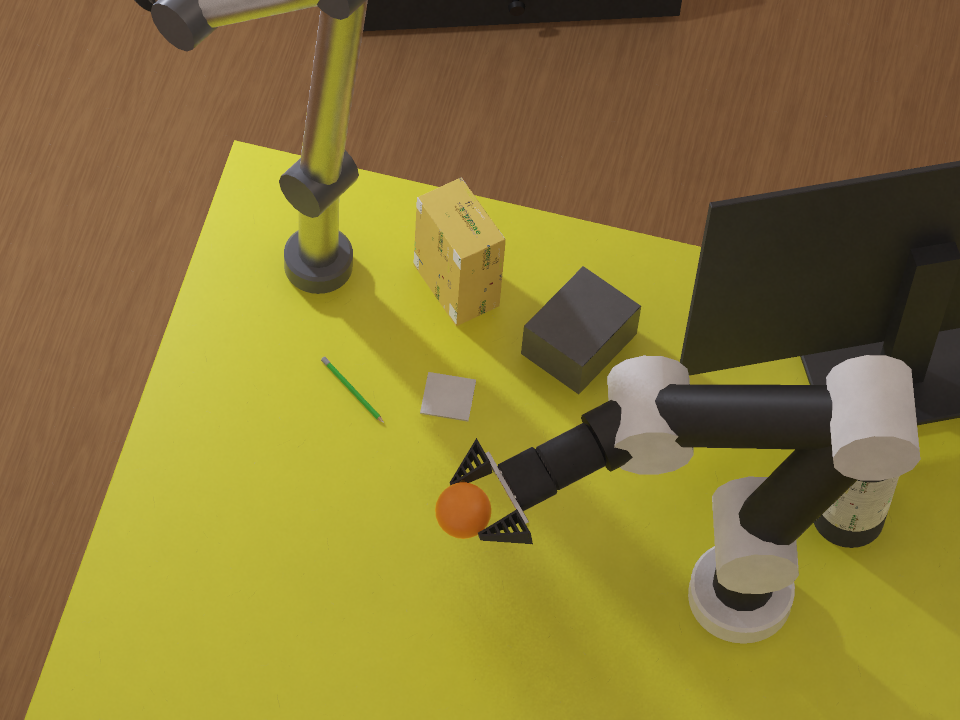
### Not the pixel distance, the real one: how far is the tile at (448,396) from the spot at pixel (477,314)?
about 0.4ft

### Measure how far the box at (580,330) and the pencil at (352,389) are from each other.
about 0.9ft

### From the camera, how far is the spot at pixel (25,156)?
about 15.9ft

### I'm checking: the pencil at (352,389) further than 17ft from the camera? Reply YES or NO.
NO

### how far away is the tile at (448,396) from the camera in this shot
about 12.7ft

